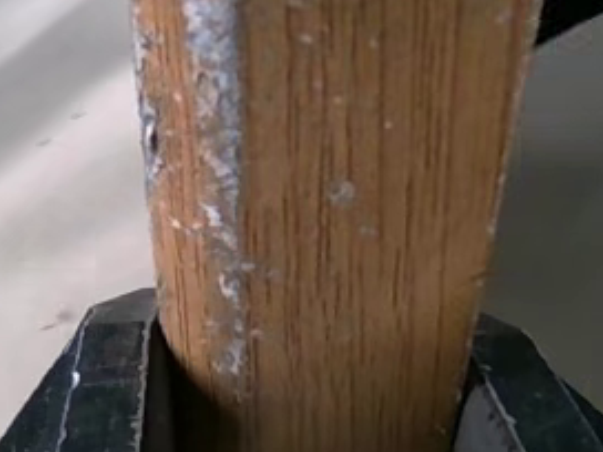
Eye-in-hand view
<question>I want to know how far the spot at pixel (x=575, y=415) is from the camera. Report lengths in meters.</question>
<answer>Somewhere near 0.072 m.</answer>
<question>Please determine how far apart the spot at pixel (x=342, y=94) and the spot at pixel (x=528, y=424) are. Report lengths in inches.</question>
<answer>Roughly 1.2 in.</answer>
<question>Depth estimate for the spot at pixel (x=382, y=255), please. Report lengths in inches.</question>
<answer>That's 2.7 in.</answer>
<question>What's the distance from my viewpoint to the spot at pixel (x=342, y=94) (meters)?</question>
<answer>It's about 0.062 m away.</answer>
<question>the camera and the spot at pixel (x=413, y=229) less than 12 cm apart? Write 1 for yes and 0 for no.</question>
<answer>1</answer>
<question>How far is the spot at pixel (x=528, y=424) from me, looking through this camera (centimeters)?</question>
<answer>7.1 cm.</answer>
